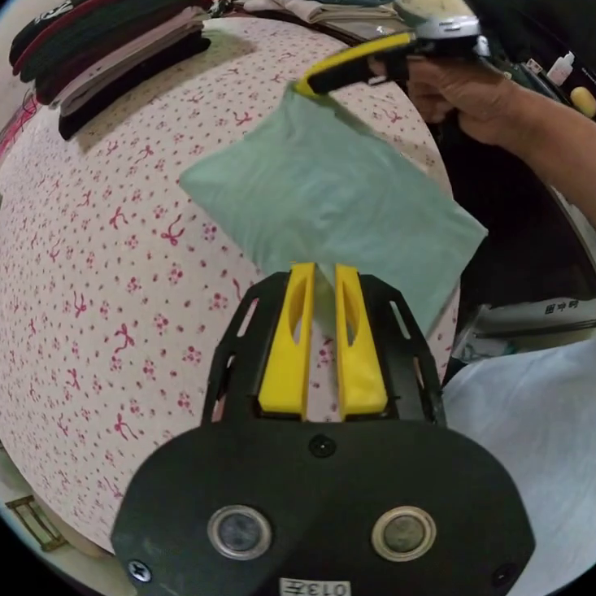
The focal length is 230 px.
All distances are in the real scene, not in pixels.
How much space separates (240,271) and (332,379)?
5.53 inches

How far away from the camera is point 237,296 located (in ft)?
0.757

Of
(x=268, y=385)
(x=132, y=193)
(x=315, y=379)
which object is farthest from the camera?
(x=132, y=193)

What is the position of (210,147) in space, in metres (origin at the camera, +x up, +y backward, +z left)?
(0.197, -0.256, 0.125)

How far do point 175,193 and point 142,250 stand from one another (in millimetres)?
80

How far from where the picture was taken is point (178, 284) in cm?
23.1

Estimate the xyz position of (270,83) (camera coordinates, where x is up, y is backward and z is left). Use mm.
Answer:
(354, -277, 60)

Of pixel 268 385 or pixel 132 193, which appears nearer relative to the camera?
pixel 268 385

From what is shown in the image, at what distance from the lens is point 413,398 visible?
0.204 feet

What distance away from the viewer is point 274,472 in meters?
0.046

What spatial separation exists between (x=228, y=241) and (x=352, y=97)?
12.18 inches

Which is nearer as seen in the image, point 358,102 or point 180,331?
point 180,331

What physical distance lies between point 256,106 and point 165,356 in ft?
1.177

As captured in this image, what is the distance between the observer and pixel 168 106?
27.1 cm

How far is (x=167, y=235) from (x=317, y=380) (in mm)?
225

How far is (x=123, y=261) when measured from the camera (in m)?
0.234

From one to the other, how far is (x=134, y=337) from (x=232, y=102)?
357 mm

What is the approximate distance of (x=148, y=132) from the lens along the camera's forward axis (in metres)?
0.262

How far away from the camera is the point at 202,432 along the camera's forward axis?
0.177 ft

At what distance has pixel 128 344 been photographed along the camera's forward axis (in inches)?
8.73

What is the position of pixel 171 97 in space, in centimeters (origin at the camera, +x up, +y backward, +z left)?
(34.3, -27.5, 24.2)

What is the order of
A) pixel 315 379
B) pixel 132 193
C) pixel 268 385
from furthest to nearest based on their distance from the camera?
pixel 132 193
pixel 315 379
pixel 268 385

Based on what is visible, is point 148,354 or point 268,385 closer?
point 268,385
